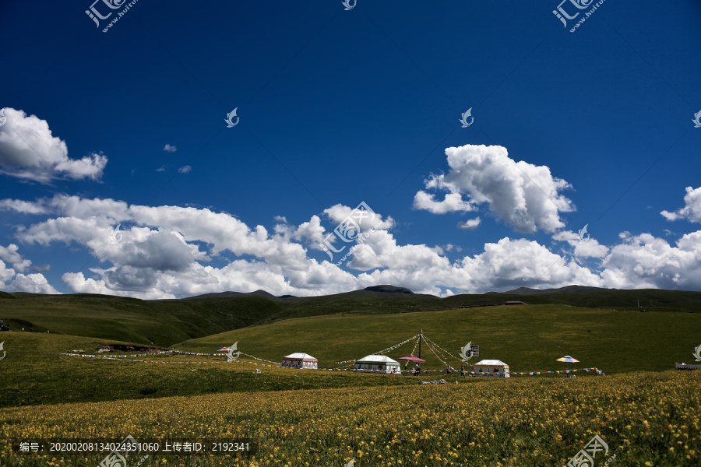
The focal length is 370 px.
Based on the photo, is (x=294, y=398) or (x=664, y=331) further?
(x=664, y=331)

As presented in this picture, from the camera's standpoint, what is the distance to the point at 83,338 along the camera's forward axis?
2876 inches

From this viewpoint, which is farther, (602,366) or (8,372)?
(602,366)

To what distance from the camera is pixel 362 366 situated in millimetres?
64312

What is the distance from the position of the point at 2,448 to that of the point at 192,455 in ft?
20.2

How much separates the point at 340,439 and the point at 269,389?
27999 millimetres

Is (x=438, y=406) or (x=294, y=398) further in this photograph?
(x=294, y=398)

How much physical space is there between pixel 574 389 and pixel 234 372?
37543mm

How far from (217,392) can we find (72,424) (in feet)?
71.9

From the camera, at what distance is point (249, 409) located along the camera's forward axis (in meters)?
19.1

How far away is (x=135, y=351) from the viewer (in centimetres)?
7394

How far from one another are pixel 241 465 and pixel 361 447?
12.1ft

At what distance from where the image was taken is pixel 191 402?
23734 mm

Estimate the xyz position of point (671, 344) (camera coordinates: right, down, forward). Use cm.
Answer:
(5896, 2042, 6775)

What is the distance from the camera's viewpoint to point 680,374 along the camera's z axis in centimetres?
2094

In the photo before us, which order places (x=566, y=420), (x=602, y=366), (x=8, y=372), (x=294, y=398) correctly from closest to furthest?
(x=566, y=420) → (x=294, y=398) → (x=8, y=372) → (x=602, y=366)

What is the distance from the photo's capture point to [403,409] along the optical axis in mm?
17000

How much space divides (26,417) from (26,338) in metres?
54.4

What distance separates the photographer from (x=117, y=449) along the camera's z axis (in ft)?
39.8

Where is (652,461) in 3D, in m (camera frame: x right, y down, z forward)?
(7.02, 5.32, 8.57)

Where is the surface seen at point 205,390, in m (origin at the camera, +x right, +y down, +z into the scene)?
(-14.58, 15.75, 36.97)

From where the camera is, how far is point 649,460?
28.5 ft

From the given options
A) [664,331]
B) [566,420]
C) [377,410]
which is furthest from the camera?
[664,331]
